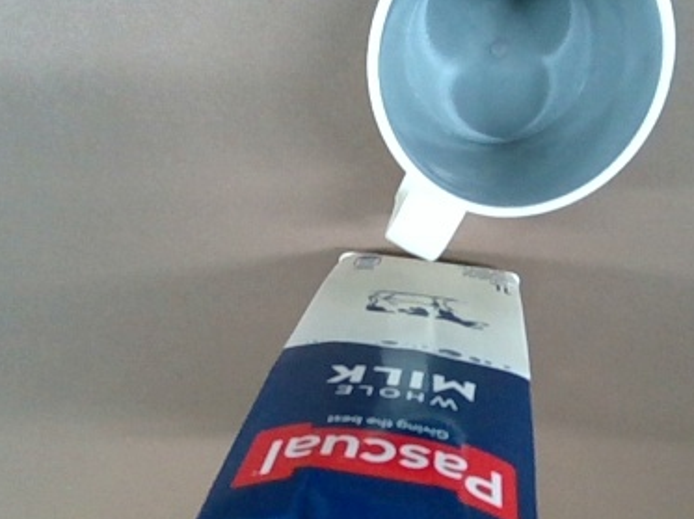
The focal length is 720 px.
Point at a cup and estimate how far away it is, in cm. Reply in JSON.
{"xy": [523, 36], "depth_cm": 27.4}
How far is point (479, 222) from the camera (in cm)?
30.6
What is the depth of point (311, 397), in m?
0.16
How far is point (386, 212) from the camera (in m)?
0.31
